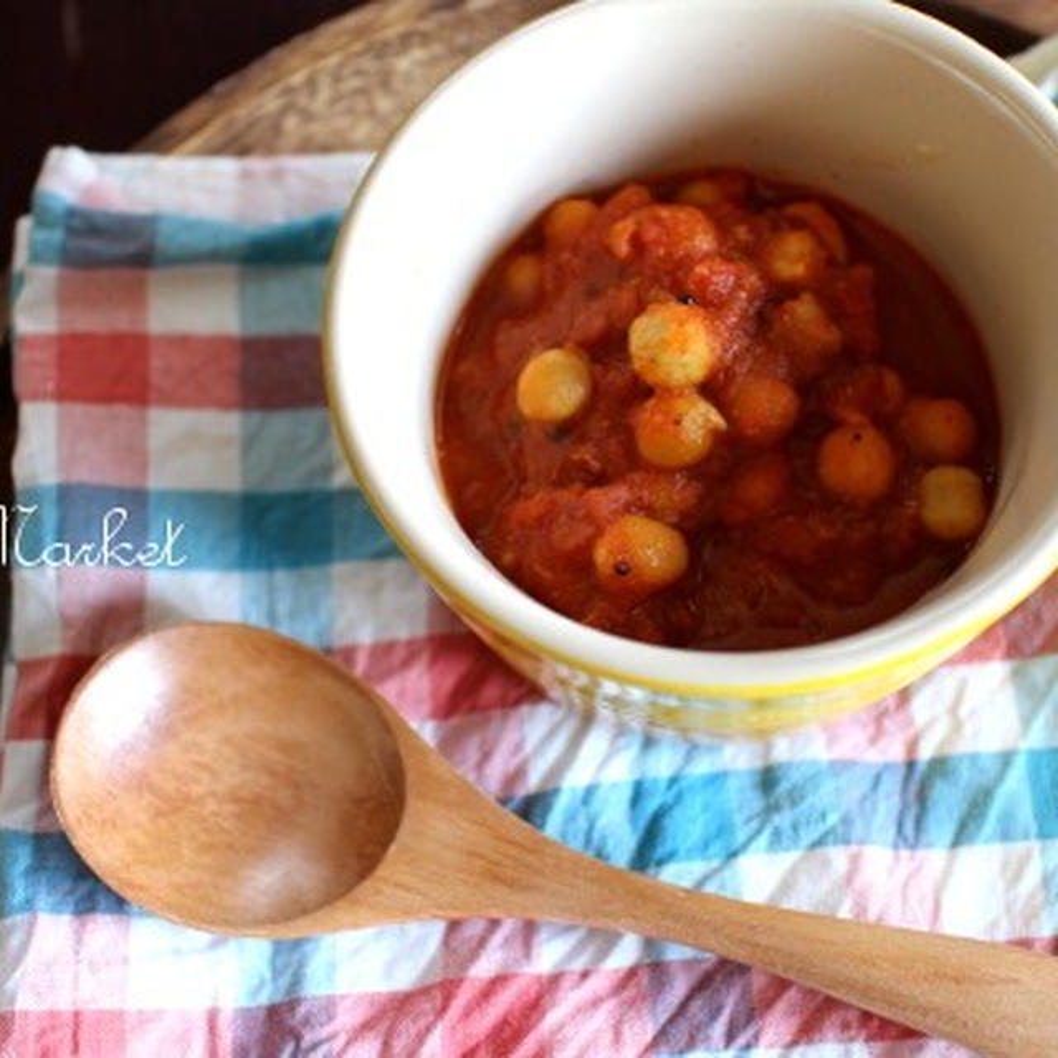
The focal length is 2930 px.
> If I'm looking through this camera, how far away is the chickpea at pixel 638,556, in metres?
0.364 m or so.
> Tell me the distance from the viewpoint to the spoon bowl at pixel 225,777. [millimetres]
About 395 mm.
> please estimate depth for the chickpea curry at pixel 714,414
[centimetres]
About 37.0 cm.
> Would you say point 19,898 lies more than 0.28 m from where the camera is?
Yes.
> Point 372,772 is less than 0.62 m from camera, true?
Yes.
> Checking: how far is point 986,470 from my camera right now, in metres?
About 0.379 m from the camera.
